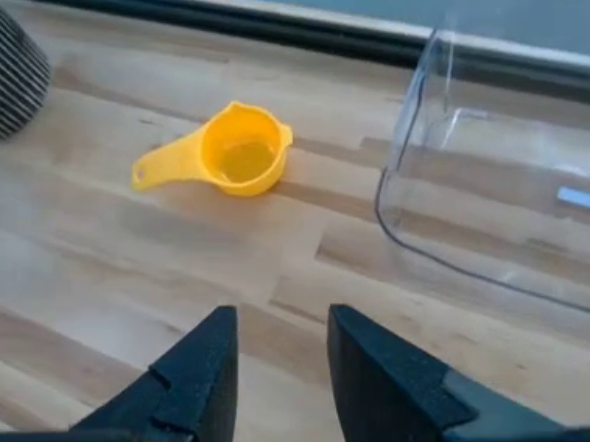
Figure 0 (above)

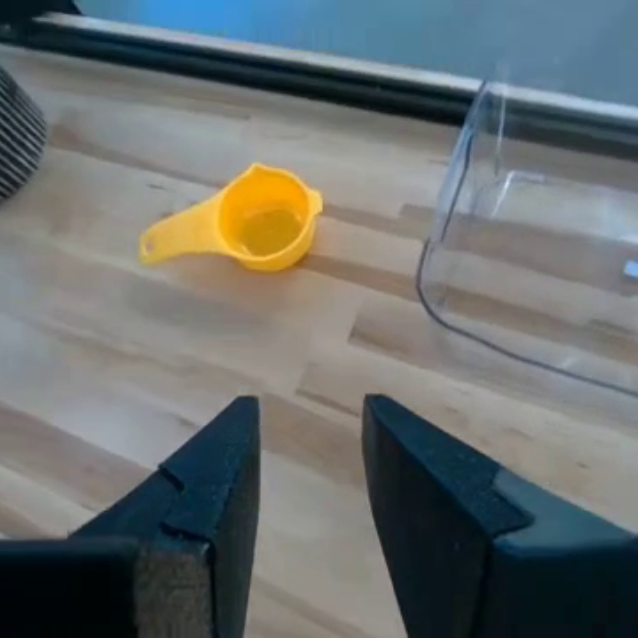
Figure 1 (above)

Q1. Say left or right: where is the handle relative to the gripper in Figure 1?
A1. Left.

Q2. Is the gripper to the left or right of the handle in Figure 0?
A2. Right.

